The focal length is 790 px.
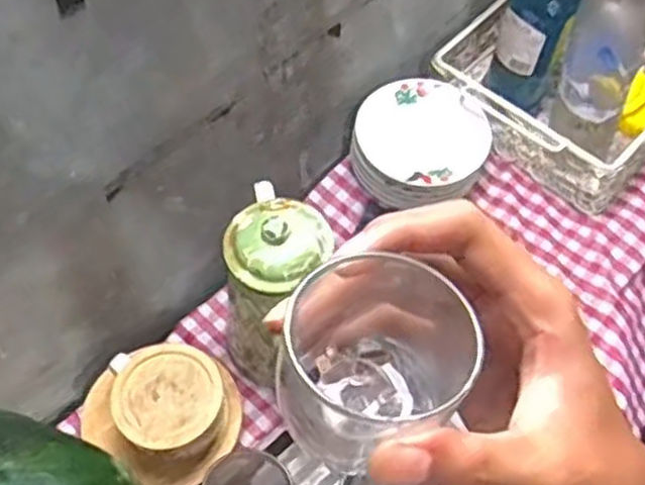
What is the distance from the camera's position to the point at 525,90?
981mm

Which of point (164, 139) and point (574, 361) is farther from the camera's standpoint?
point (164, 139)

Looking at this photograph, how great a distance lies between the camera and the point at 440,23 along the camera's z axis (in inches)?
37.93

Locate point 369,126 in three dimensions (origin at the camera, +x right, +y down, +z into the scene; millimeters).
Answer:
(54, -128, 888)

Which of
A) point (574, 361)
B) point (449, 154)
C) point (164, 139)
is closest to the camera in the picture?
point (574, 361)

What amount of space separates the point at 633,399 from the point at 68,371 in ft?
1.952

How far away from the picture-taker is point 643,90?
3.045 ft

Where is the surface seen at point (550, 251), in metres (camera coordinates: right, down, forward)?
(0.256, 0.010, 0.874)

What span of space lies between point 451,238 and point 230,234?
47.5cm

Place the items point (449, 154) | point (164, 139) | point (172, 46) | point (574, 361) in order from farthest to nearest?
point (449, 154), point (164, 139), point (172, 46), point (574, 361)

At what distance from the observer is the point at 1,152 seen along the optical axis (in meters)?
0.572

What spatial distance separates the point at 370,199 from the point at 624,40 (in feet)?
1.063

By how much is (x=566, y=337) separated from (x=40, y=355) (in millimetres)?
617

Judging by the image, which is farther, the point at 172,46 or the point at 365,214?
the point at 365,214

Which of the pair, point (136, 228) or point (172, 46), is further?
point (136, 228)

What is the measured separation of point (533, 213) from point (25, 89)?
575 mm

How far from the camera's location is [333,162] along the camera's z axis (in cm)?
95.4

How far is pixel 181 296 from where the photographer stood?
0.883 metres

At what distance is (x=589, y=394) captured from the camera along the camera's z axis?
0.251 m

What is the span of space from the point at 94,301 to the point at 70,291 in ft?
0.143

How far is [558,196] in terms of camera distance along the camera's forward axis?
3.006 feet

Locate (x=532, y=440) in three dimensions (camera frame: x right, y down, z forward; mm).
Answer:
(63, 59, 230)

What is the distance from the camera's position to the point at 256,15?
699mm
